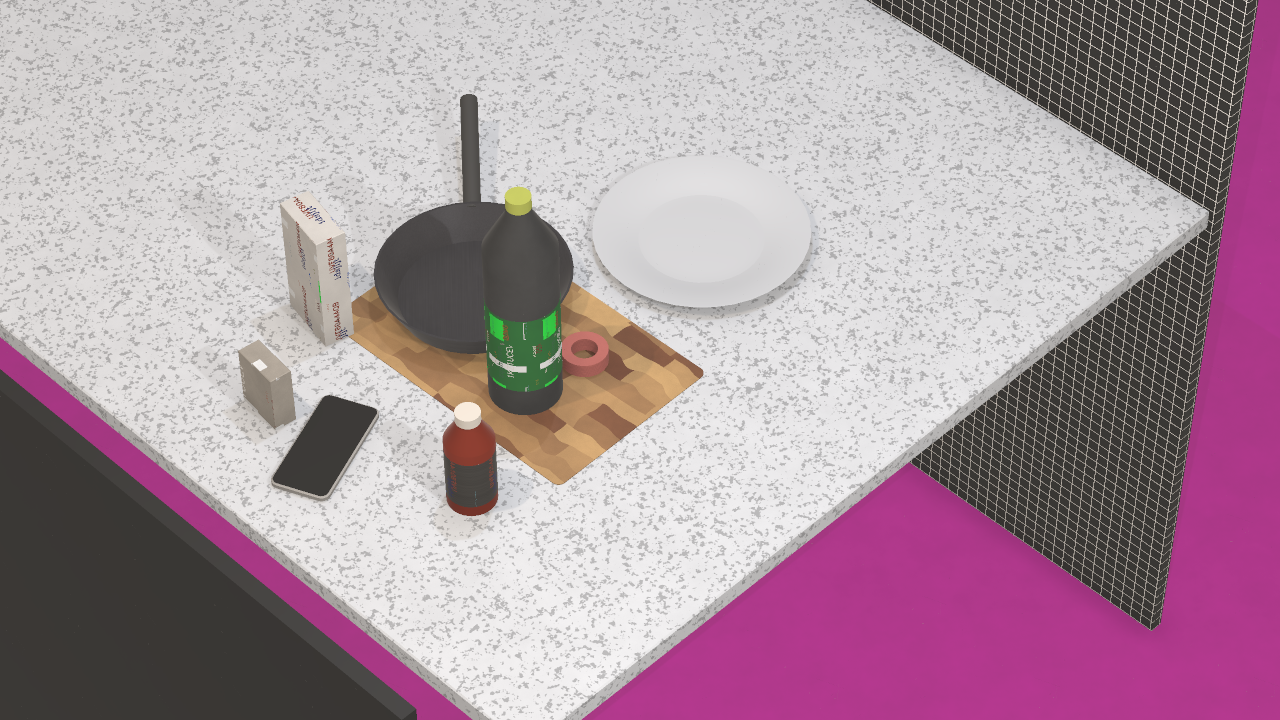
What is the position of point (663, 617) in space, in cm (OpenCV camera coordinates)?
(2.6, 28.6, 396.2)

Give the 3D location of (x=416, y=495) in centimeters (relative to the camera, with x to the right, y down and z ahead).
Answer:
(-25.6, 15.5, 409.0)

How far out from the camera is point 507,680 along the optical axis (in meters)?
3.901

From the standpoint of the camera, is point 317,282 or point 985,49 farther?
point 985,49

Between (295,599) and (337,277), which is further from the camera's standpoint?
(295,599)

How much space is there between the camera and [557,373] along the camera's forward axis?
4158 mm

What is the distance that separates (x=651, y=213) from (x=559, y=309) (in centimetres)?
35.0

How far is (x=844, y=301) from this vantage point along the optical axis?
169.49 inches

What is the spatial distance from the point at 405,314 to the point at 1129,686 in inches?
49.21

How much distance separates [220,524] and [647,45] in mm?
1018

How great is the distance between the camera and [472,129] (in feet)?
14.514

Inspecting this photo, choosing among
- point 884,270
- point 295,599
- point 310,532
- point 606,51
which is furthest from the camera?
point 295,599

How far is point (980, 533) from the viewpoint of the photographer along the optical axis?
5.110m

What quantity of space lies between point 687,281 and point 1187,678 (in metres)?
1.064

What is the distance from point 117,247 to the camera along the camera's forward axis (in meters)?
4.375

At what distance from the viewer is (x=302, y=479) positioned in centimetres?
409.7

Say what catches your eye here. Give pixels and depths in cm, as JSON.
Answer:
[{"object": "box", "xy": [267, 384], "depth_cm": 411.2}, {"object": "bottle", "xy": [470, 462], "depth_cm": 400.3}]

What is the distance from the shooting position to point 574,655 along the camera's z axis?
3.925 metres
